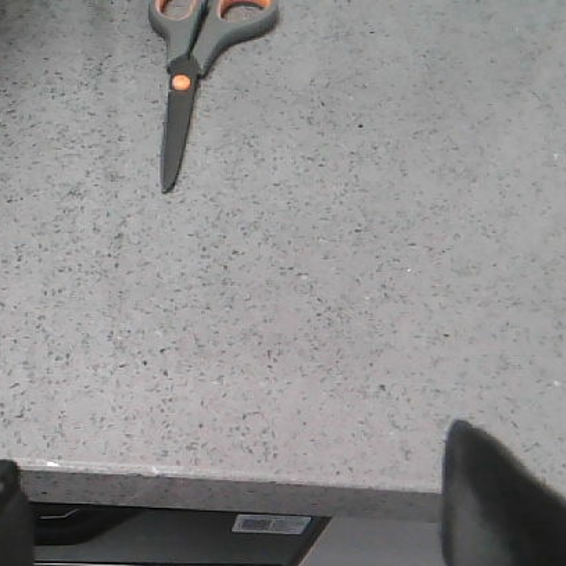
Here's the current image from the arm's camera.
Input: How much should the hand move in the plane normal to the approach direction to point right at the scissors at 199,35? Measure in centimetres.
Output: Left 2.3 cm / up 8.5 cm.
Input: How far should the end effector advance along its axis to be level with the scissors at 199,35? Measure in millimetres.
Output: ~352 mm.
